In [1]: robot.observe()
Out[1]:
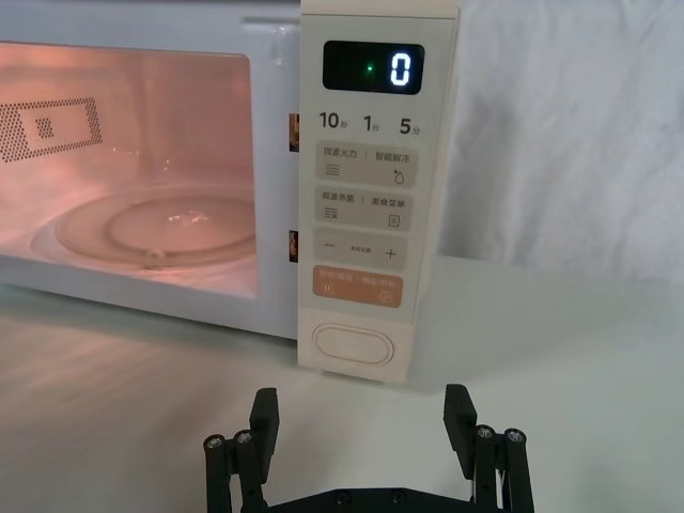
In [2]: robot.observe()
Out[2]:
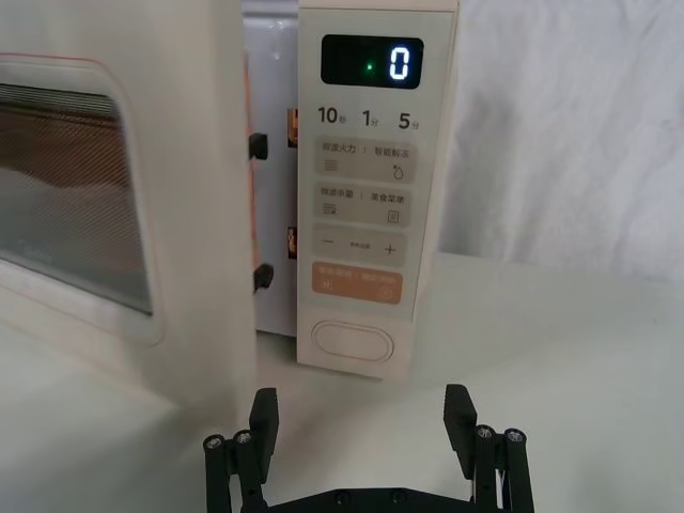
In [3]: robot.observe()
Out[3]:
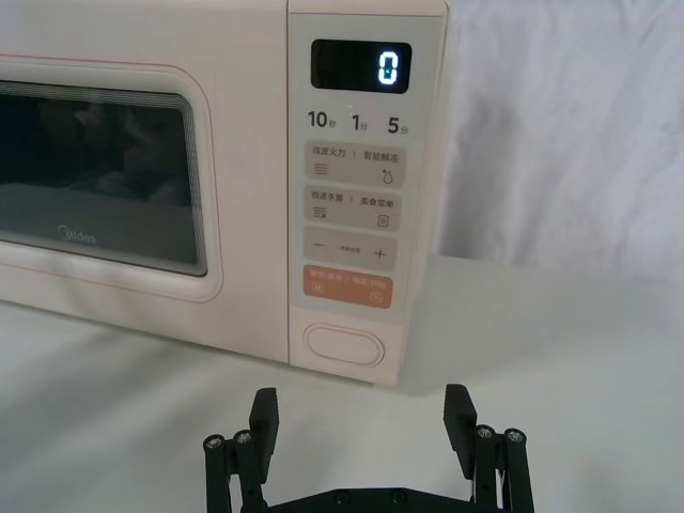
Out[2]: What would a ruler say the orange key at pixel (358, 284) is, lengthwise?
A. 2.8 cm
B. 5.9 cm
B. 5.9 cm
